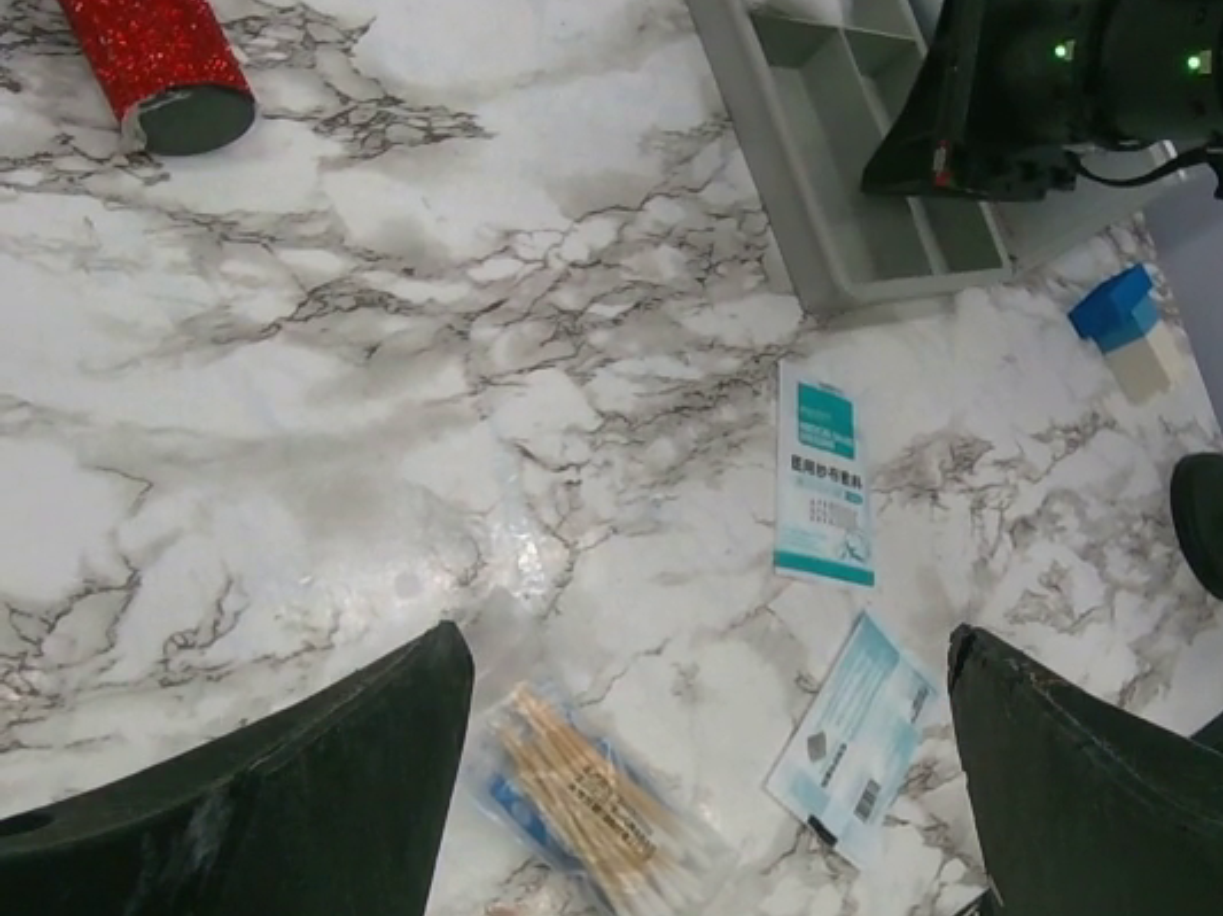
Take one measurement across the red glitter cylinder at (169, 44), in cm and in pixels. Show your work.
Real size ≈ 3.8 cm
Edge pixels: (97, 78), (216, 23)
Apparent size = √((216 − 97)² + (78 − 23)²) = 131 px
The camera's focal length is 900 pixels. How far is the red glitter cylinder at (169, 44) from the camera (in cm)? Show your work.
Distance from the camera = focal length × real size / apparent size = 900 × 3.8 / 131 = 26.1 cm
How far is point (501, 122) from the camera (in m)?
0.366
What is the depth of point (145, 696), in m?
0.249
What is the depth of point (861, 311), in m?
0.472
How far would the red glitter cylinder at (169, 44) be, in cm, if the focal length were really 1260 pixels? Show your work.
Distance from the camera = focal length × real size / apparent size = 1260 × 3.8 / 131 = 36.5 cm
